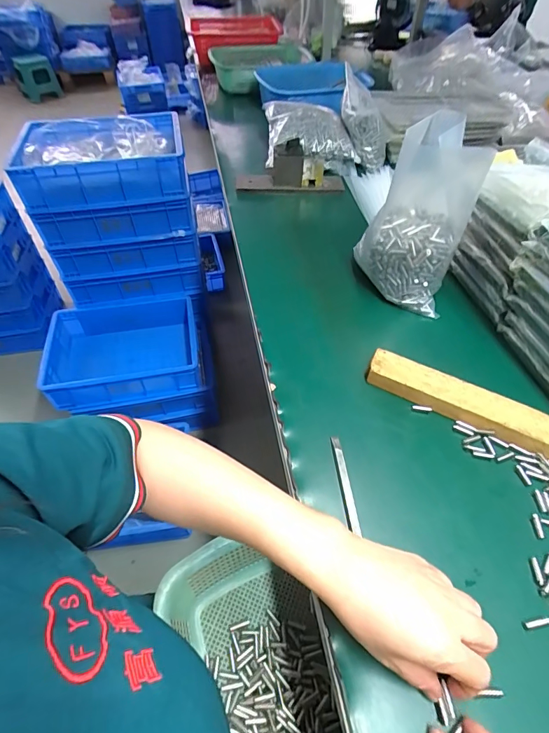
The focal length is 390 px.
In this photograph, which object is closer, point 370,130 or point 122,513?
point 122,513

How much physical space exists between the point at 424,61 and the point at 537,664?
1.327 m

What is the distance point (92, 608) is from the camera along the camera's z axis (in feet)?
0.670

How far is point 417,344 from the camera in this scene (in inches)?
21.53

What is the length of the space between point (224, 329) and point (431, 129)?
1252 millimetres

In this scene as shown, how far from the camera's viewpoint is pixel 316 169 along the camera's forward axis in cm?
74.9

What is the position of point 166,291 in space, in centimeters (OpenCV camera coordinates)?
(-33.3, -23.0, 121.8)

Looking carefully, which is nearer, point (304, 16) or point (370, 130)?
point (370, 130)

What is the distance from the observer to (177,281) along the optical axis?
1.200 metres

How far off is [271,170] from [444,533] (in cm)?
69.0

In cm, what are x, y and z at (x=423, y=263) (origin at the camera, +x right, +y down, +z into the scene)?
(19.1, -13.2, 50.6)

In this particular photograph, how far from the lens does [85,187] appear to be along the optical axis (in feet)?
3.140

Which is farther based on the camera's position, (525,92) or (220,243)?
(220,243)

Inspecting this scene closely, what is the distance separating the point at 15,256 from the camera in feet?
4.276

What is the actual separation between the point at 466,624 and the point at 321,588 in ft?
0.336

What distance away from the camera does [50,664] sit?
6.72 inches

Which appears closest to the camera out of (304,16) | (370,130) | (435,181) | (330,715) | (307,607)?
(330,715)

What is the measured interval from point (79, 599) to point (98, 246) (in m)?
1.047

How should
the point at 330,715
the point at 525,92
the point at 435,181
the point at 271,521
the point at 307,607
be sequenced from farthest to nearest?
the point at 525,92 → the point at 435,181 → the point at 307,607 → the point at 330,715 → the point at 271,521

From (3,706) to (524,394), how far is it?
22.34 inches

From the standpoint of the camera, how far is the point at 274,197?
0.770m

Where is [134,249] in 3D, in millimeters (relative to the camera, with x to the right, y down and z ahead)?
(-389, -327, 1101)

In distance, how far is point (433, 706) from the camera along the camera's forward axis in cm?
28.5
